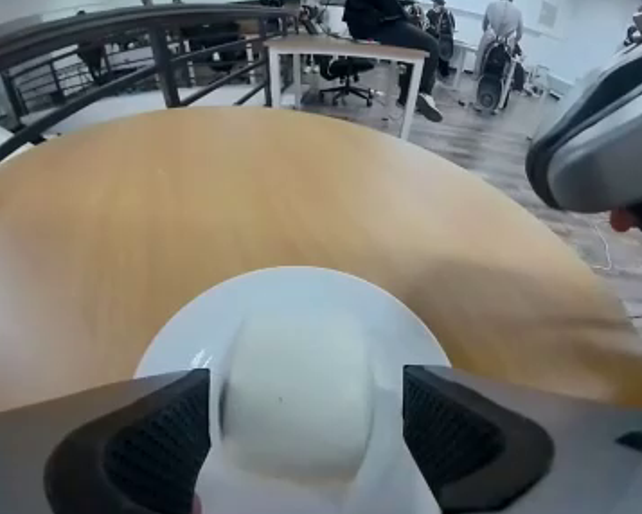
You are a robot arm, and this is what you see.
camera range to the spot at (272, 322) ... 14cm
depth of the white plate at pixel (292, 299) ... 15cm
est. distance the spot at (222, 202) to the spot at (187, 103) ... 114cm
